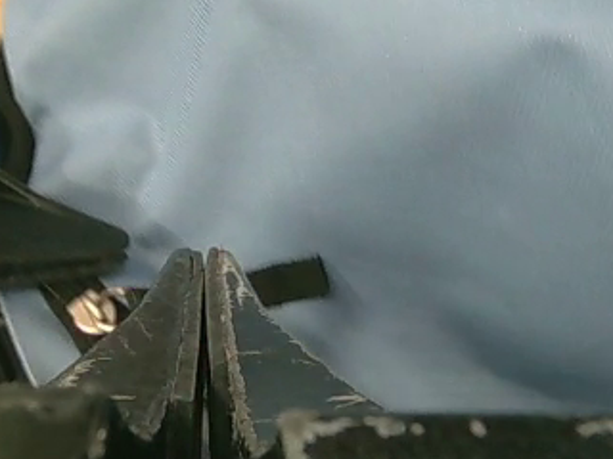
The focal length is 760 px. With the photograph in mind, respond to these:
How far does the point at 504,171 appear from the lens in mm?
145

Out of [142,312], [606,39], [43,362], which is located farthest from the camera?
[43,362]

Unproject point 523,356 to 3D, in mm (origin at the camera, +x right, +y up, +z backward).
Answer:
(43, -25, -160)

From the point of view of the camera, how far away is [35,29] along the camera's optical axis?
219 millimetres

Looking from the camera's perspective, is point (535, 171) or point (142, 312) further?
point (535, 171)

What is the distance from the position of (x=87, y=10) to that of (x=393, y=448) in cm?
20.2

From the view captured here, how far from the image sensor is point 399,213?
0.158 m

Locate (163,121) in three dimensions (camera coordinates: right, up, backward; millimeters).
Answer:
(-39, 29, -201)

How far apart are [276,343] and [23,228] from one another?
4.39 inches

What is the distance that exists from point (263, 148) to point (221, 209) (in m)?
0.022

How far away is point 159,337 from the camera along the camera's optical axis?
0.317ft

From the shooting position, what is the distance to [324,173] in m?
0.168

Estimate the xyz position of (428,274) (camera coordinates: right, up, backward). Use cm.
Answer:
(2.5, -0.9, -16.1)

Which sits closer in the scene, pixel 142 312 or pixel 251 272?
pixel 142 312

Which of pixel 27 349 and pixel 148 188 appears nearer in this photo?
pixel 27 349

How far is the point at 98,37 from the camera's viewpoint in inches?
8.27

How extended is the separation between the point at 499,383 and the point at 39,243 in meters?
0.112

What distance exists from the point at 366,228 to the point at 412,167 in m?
0.018

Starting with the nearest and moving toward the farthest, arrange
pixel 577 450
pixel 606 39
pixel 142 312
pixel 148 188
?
1. pixel 577 450
2. pixel 142 312
3. pixel 606 39
4. pixel 148 188

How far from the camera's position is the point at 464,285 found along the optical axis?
0.156m

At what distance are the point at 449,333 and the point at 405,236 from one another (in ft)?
0.082

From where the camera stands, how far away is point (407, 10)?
15.4cm

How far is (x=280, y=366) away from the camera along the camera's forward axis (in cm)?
8.8
